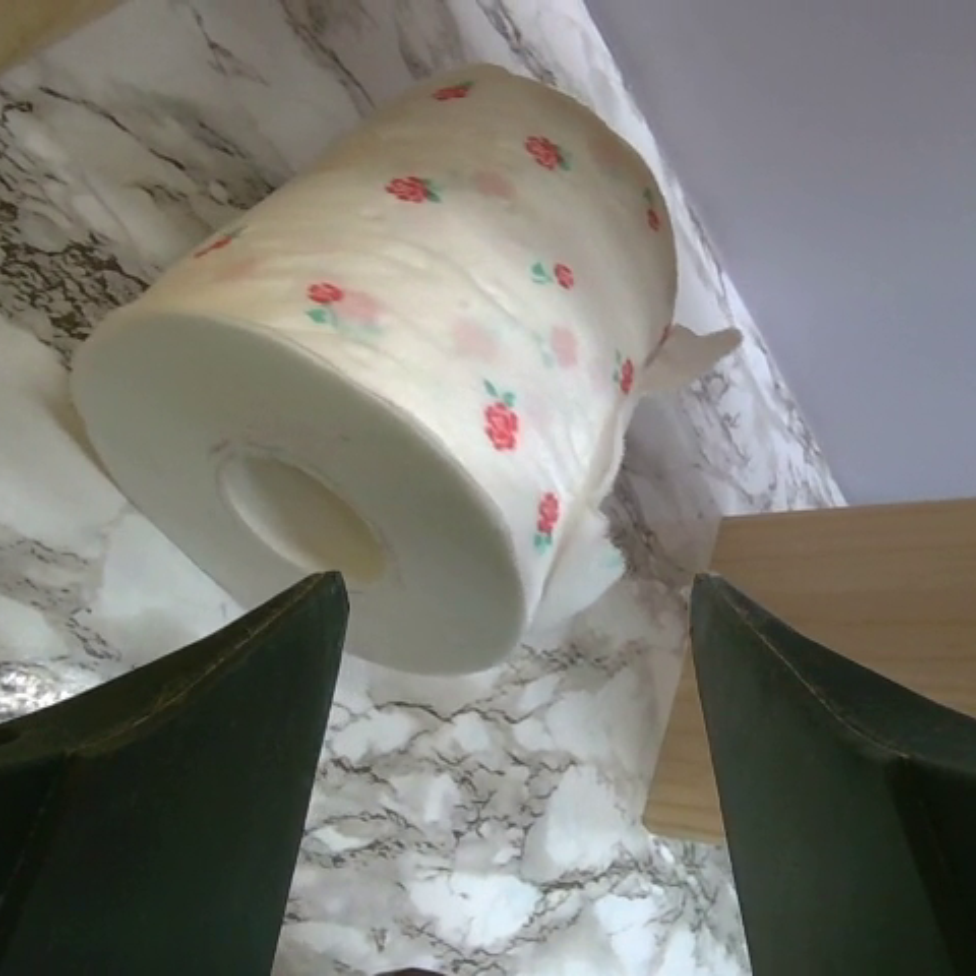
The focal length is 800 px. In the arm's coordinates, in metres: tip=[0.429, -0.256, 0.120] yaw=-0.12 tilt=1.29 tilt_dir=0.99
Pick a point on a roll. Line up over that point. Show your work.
Roll: pixel (312, 417)
Where the gripper would land: (498, 598)
Error right in the image ≈ -0.031 m
Error up in the image ≈ 0.031 m
Image right, in the arm's axes = (cos(yaw), sin(yaw)) = (cos(-0.12), sin(-0.12)) = (0.993, -0.120)
Image up, in the arm's axes = (-sin(yaw), cos(yaw)) = (0.120, 0.993)
Move = error right · image right + error up · image up = -0.031 · (0.993, -0.120) + 0.031 · (0.120, 0.993) = (-0.027, 0.035) m
Goal = tip + move = (0.429, -0.256) + (-0.027, 0.035) = (0.402, -0.221) m
Length of the move = √((-0.027)² + 0.035²) = 0.044 m
Lined up before moving (within 0.02 m)? 0.044 ≥ 0.02, so no
